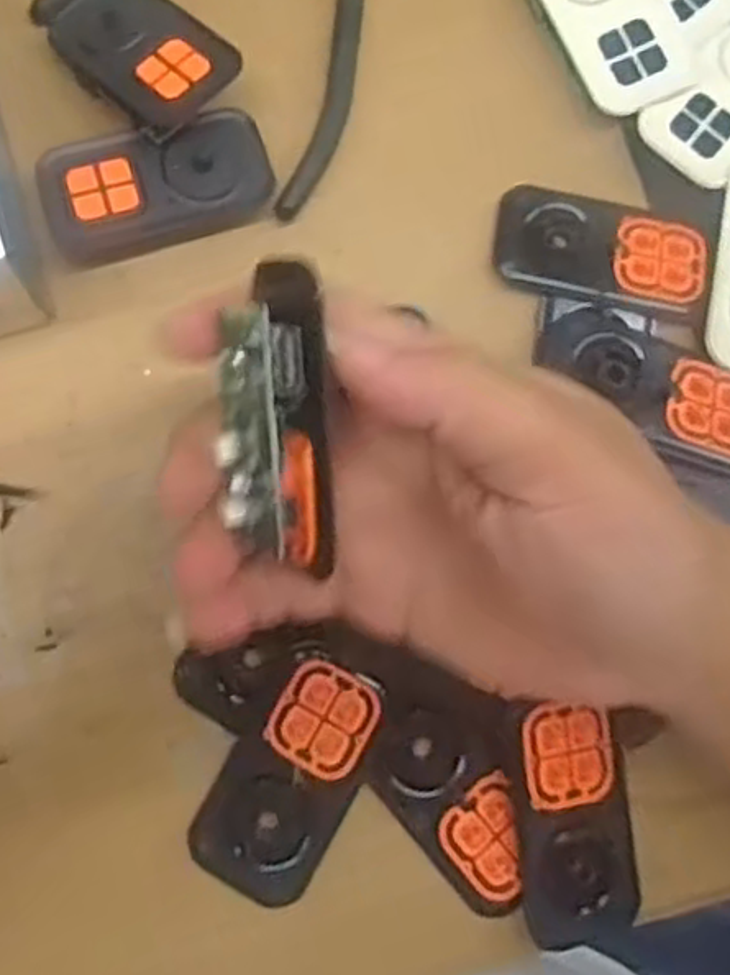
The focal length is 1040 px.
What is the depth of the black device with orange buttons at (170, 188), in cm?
35.2
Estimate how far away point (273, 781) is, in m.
0.319
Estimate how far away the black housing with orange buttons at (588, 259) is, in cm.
36.4
